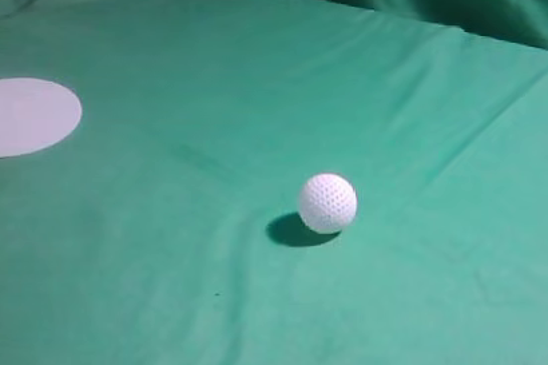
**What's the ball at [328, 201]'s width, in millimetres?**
39 mm

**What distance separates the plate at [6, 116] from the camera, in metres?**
0.567 m

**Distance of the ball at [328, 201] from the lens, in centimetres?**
42.7 cm

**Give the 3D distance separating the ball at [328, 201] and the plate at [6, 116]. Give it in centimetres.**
32.6 cm

